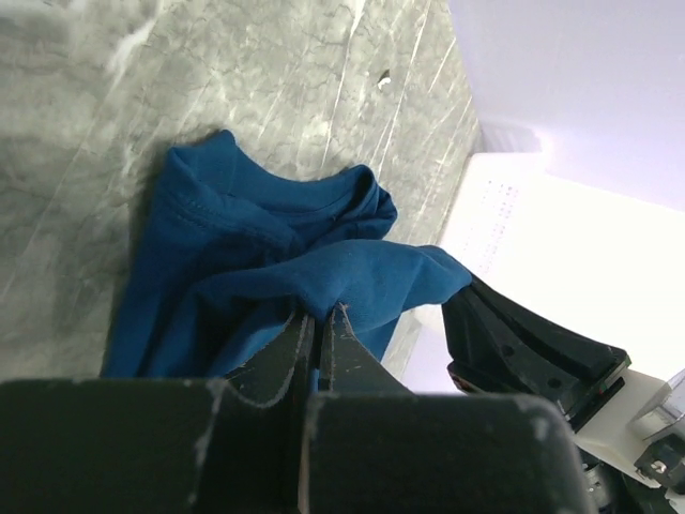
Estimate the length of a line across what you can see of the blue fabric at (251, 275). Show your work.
Physical size ~ 11.2 cm
Edge pixels: (139, 247), (399, 312)
Size in the image = sqrt((399 - 139)**2 + (312 - 247)**2) = 268 px
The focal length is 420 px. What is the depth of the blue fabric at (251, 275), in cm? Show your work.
Distance = focal length * physical size / size in the image = 420 * 11.2 / 268 = 17.6 cm
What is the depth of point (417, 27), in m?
0.298
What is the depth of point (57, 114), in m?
0.111
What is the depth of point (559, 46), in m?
0.341
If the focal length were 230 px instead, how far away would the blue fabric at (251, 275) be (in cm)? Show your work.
Distance = focal length * physical size / size in the image = 230 * 11.2 / 268 = 9.6 cm
